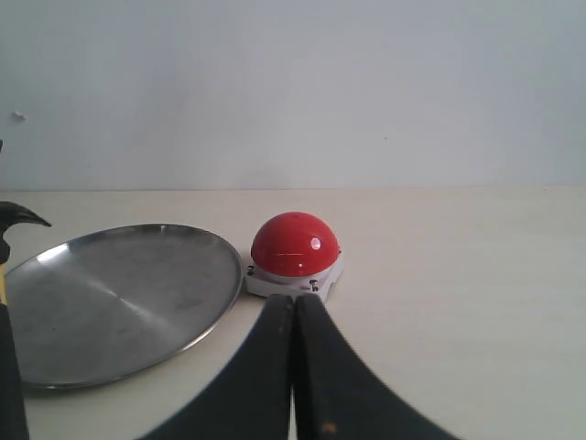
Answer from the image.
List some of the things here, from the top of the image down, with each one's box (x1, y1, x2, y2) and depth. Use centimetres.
red button: [251, 212, 340, 277]; 45.1 cm
gray metal pan: [6, 225, 244, 389]; 47.2 cm

